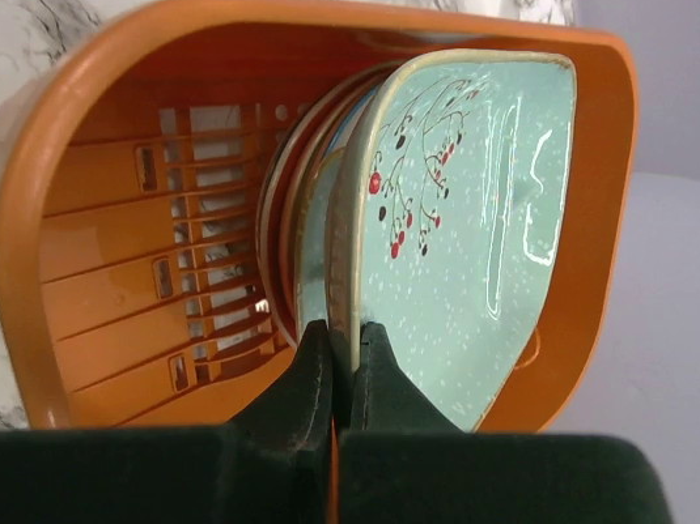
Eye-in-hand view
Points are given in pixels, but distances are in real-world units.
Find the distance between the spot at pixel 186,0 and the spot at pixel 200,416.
About 27.6 centimetres
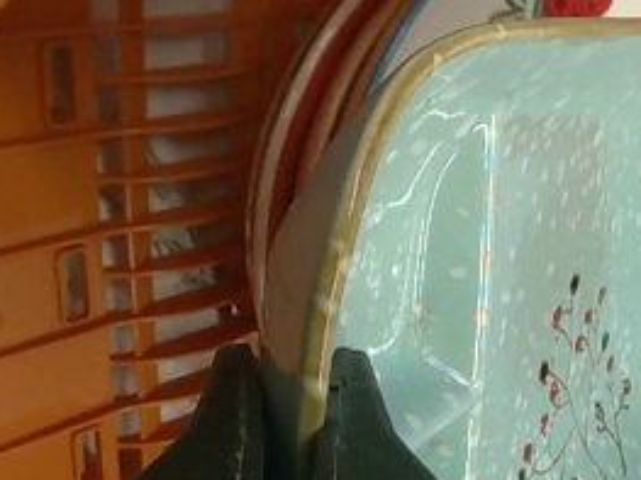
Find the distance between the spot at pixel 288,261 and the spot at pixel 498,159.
About 6.9 centimetres
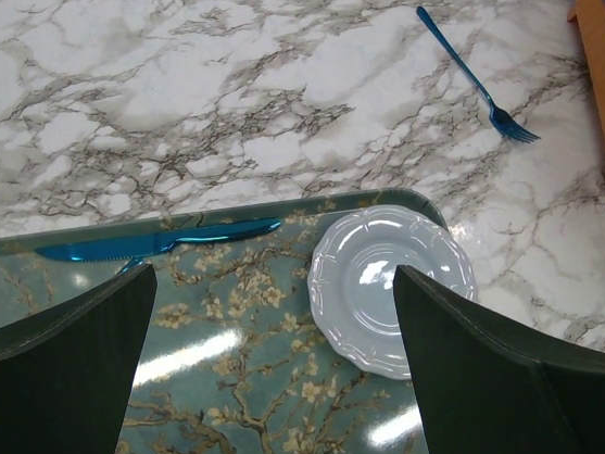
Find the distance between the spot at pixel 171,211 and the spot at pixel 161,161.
About 5.4 centimetres
